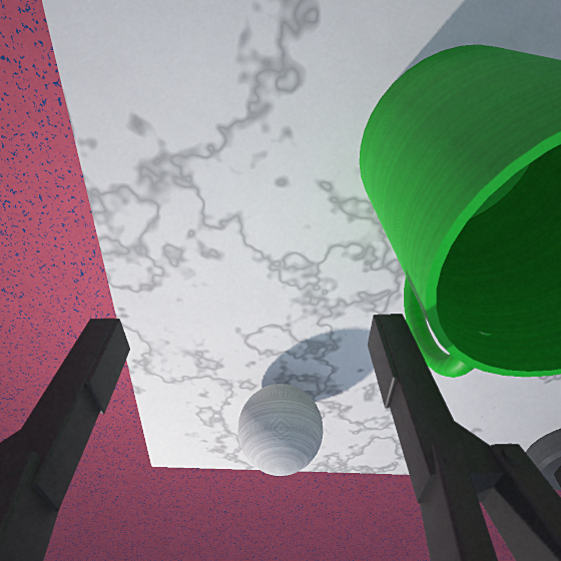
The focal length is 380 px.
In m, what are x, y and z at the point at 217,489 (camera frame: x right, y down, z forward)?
(-0.308, 1.027, 1.857)

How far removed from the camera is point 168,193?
8.15 inches

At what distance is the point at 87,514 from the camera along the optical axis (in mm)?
2008

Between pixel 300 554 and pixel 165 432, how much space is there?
2.588 metres

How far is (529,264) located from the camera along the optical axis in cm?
17.0

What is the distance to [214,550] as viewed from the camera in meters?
2.323

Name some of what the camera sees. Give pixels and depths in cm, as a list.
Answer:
- ball (279, 430): 25.4 cm
- mug (442, 180): 10.8 cm

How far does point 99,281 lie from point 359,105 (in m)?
1.080

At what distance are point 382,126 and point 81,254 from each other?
41.82 inches

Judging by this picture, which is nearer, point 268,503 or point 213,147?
point 213,147

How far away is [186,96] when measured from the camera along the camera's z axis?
0.178 m

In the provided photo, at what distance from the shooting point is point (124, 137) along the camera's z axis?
7.45 inches

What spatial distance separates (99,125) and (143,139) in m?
0.021

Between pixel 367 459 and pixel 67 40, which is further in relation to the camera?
pixel 367 459

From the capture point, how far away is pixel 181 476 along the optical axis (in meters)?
1.777

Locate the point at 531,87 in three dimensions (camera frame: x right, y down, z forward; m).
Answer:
(0.069, -0.053, 0.104)

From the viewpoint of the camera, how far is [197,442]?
0.353 metres
